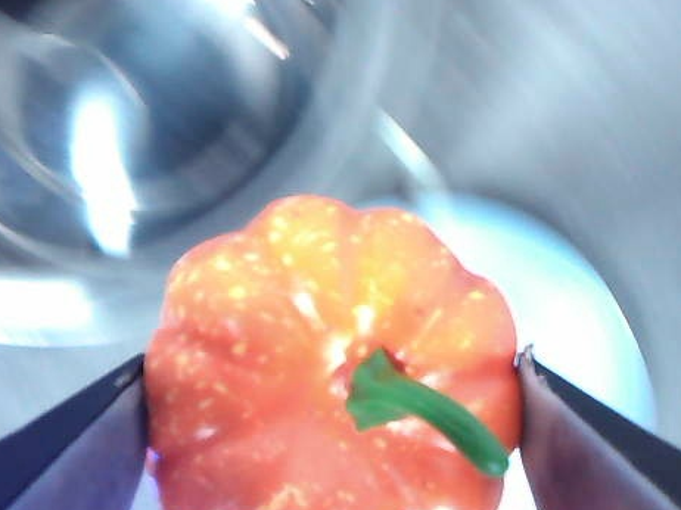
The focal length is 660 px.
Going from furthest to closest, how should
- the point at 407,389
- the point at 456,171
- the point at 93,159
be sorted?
the point at 456,171 > the point at 93,159 > the point at 407,389

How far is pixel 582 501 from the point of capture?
101 millimetres

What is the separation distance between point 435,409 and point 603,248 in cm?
28.6

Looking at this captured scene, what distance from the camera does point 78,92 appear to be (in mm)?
330

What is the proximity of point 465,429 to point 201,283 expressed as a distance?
0.050 m

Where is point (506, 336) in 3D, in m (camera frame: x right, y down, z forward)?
(0.030, 0.015, 0.121)

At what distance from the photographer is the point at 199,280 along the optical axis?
0.376 ft

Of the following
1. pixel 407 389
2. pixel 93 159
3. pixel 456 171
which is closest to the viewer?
pixel 407 389

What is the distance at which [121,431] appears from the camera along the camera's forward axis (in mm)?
107

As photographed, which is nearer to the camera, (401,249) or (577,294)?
(401,249)

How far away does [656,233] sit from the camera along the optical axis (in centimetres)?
35.9

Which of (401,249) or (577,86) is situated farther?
(577,86)

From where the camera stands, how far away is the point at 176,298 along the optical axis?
0.117 meters

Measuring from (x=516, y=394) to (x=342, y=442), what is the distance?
35mm

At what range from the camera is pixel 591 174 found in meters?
0.359

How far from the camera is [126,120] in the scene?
331mm

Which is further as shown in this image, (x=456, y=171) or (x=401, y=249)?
(x=456, y=171)

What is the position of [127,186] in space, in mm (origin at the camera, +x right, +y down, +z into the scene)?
(-106, -34, 328)

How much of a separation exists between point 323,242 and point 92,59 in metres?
0.264

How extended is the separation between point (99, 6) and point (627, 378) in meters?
0.322

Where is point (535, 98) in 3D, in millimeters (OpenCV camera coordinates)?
(106, -85, 360)

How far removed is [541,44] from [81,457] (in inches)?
13.24

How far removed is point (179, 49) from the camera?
0.334 m
